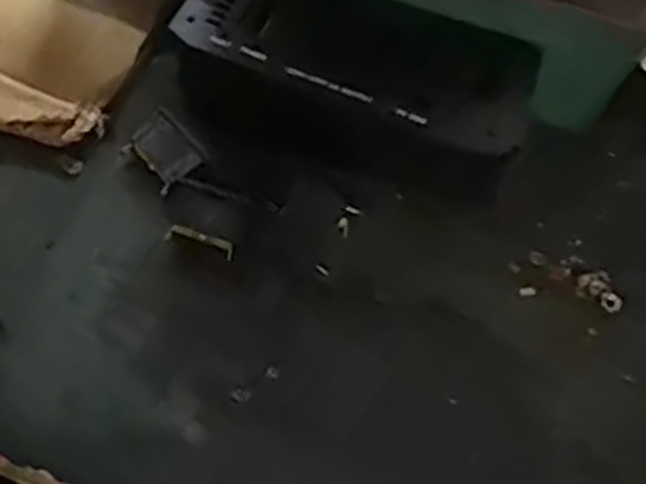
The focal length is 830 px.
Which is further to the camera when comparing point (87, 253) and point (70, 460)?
point (87, 253)

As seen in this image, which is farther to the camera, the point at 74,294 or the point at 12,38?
the point at 12,38

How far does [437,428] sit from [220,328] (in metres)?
0.09

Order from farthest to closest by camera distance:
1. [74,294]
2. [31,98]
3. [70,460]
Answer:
[31,98] > [74,294] > [70,460]

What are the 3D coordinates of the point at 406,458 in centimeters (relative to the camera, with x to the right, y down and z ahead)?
(3.1, 8.4, 32.8)

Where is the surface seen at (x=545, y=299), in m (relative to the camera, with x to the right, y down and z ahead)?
(0.090, 0.025, 0.369)

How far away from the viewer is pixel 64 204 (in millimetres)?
358

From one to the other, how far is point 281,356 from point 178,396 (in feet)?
0.15

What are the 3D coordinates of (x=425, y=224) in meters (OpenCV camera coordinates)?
(0.042, -0.007, 0.372)

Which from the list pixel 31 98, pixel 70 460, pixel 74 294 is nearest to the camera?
pixel 70 460

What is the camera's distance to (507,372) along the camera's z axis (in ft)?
1.16

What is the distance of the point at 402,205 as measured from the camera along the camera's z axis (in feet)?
1.22

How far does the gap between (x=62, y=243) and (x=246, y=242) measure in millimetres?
80

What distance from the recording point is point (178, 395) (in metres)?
0.32

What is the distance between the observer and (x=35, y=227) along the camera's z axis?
0.35 m

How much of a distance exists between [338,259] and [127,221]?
0.09 meters

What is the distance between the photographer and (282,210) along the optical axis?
1.174 feet

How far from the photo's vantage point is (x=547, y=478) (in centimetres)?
33.1

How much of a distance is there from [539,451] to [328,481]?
82mm

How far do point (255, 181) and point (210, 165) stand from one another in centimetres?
2.2

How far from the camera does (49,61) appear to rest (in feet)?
1.28

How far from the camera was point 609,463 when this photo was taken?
1.102 feet
